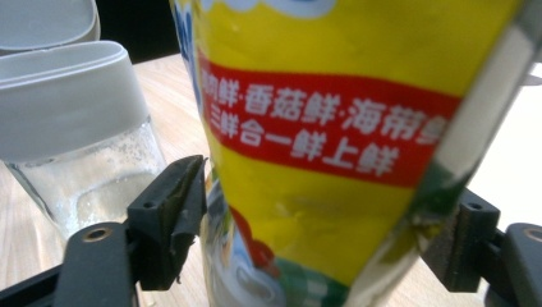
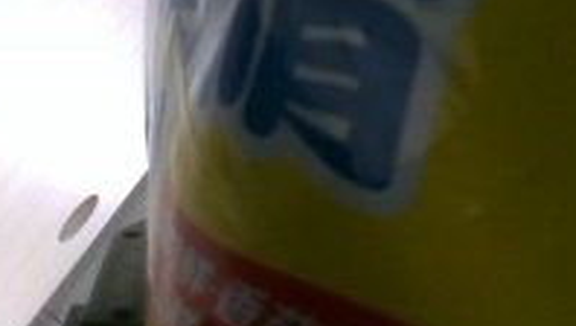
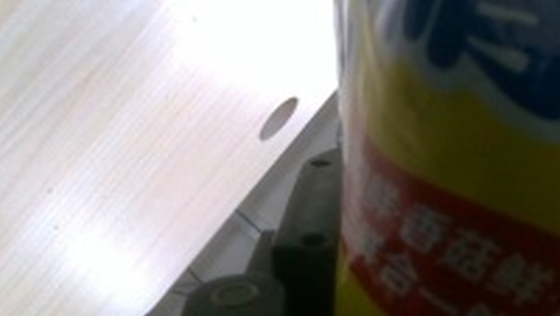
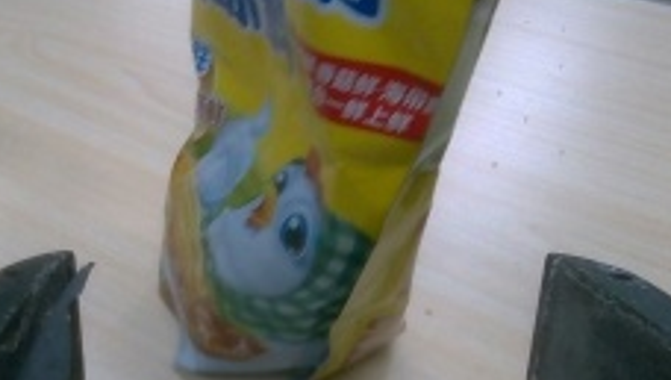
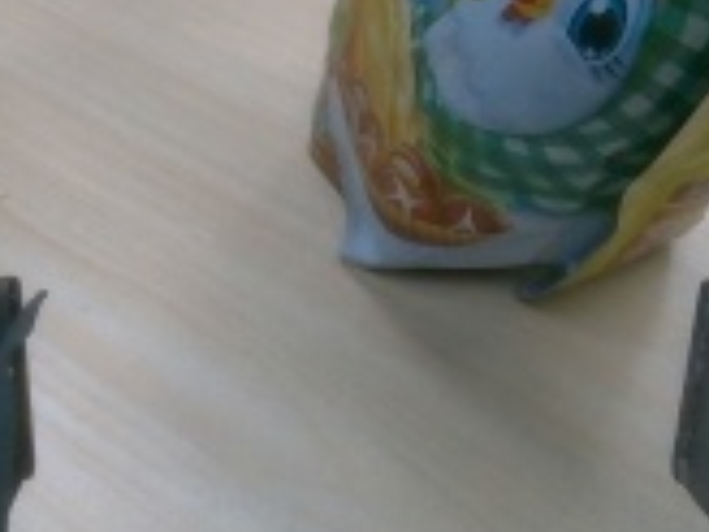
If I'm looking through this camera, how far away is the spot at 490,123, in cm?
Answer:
15.5
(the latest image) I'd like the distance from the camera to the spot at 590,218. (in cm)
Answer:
16.8
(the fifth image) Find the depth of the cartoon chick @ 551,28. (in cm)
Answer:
14.2
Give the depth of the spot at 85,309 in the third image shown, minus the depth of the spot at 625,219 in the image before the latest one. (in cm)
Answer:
25.2
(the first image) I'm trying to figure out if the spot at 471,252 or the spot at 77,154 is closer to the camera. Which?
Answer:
spot at 471,252
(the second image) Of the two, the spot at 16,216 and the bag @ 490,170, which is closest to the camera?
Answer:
bag @ 490,170
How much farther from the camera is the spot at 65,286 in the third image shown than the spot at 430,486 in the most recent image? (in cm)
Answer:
30.1
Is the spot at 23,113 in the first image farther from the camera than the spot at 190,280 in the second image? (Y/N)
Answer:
Y
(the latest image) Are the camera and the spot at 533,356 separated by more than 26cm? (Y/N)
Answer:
N
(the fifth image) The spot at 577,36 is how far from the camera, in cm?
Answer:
13.9
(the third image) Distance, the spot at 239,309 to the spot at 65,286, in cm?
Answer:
42.6
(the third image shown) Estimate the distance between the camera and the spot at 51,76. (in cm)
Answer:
28.6
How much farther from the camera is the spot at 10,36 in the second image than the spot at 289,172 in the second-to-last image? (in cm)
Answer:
13.7
